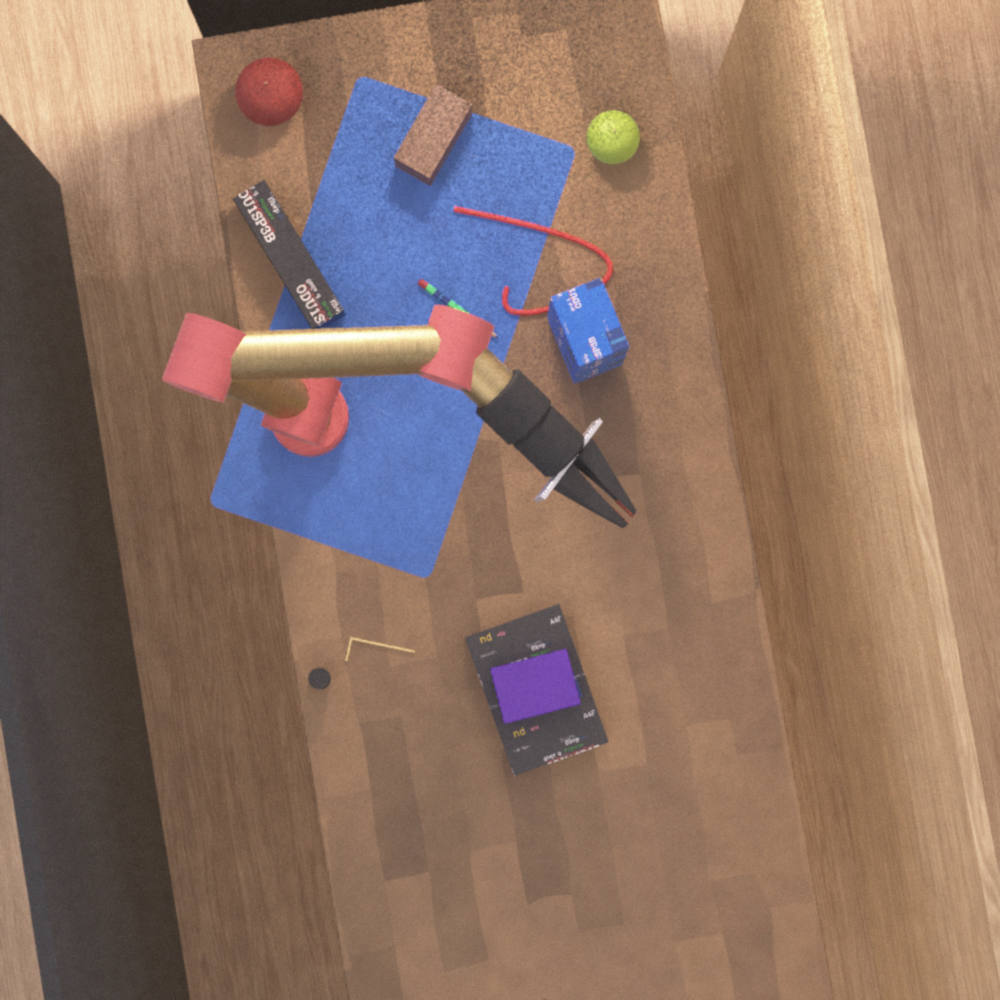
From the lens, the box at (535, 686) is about 324 cm away.
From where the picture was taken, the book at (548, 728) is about 327 cm away.
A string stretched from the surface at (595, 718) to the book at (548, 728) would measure 6 cm.
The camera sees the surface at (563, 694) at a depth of 324 cm.
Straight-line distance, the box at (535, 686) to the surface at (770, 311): 95 cm.
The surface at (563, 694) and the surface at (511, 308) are 48 cm apart.
